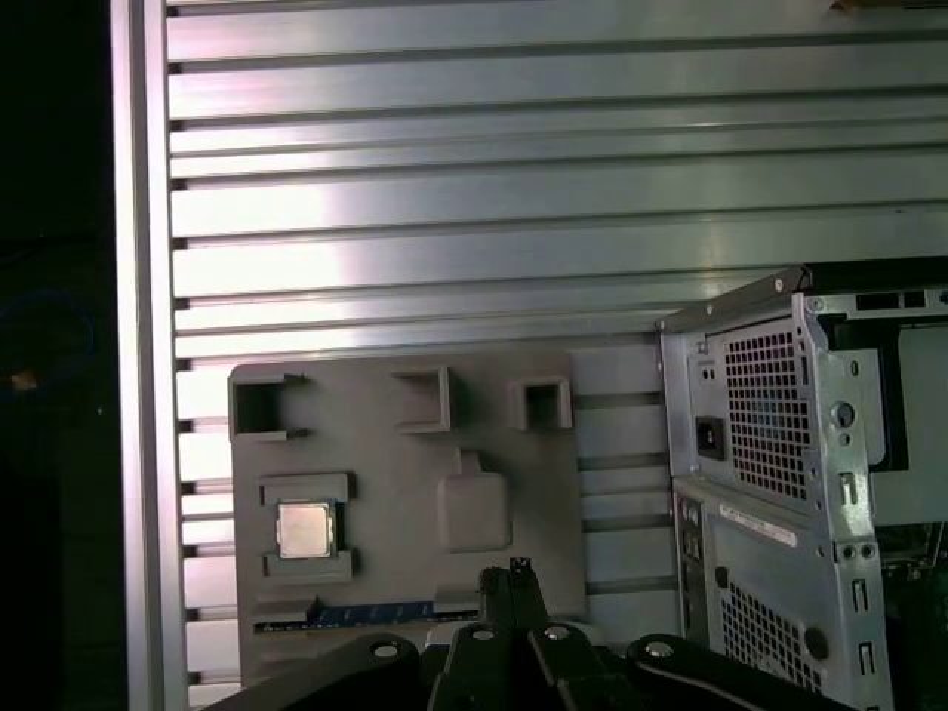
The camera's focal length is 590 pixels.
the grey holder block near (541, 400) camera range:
14 in
